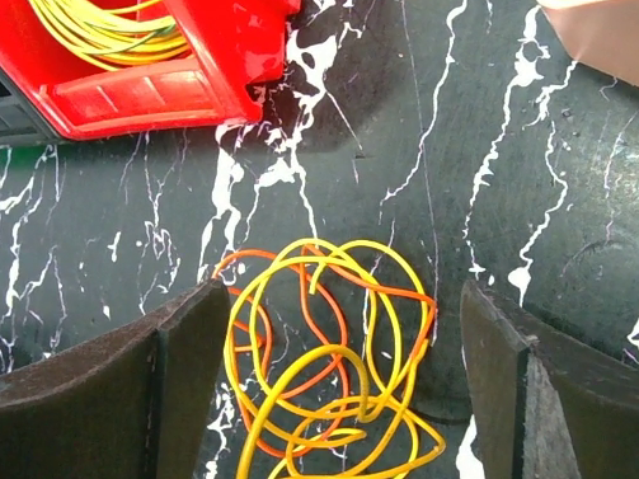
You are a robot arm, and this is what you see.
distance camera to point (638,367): 0.154 m
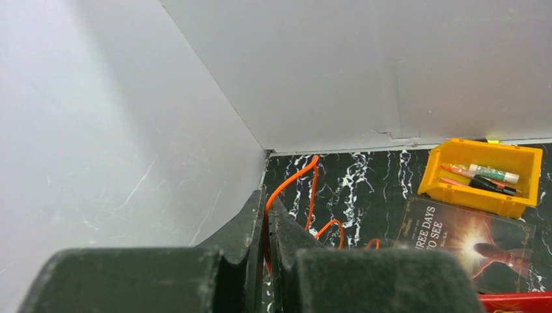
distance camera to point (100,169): 0.438 m
